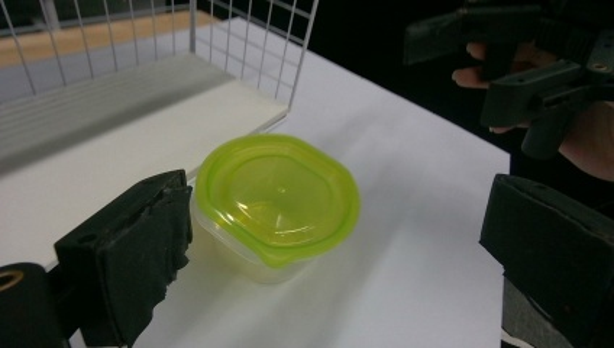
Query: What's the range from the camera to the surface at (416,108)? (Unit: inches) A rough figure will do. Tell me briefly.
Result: The surface at (416,108) lies at roughly 19 in from the camera.
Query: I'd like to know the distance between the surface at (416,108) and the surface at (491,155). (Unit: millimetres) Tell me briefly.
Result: The distance from the surface at (416,108) to the surface at (491,155) is 126 mm.
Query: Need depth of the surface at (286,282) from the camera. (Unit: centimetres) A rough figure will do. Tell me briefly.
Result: From the viewpoint of this photo, the surface at (286,282) is 22 cm away.
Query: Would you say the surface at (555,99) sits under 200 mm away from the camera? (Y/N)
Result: Y.
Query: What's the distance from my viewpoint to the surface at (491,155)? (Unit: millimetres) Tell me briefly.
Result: Looking through the camera, the surface at (491,155) is about 433 mm away.
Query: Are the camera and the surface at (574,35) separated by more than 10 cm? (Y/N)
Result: Y.
